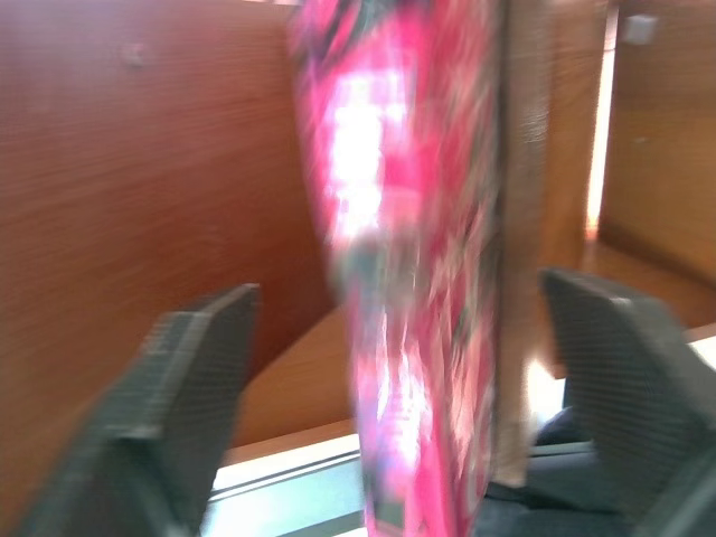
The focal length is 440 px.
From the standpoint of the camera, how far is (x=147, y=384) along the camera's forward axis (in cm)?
6.4

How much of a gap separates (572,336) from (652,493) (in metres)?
0.031

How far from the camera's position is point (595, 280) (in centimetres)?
8.8

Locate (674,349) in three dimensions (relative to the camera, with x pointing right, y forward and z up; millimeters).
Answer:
(47, 65, -12)

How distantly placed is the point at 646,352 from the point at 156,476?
0.245 feet

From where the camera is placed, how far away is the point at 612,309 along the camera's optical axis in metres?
0.075

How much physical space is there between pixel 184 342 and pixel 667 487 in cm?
7.6

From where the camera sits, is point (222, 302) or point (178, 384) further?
point (222, 302)

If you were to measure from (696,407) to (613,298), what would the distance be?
0.073ft

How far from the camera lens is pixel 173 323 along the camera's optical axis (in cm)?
7.5

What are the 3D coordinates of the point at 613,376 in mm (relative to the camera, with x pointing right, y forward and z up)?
(44, 75, -18)

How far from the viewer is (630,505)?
2.84 inches

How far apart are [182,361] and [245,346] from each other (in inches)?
1.10

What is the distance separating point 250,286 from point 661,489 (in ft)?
0.273

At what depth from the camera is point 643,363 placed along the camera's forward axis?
67 millimetres

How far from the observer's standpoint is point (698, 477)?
0.061 m

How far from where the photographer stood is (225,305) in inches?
3.28

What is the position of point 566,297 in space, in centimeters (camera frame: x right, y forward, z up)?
(4.4, 9.3, -0.5)

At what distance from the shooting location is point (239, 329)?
9.0 cm
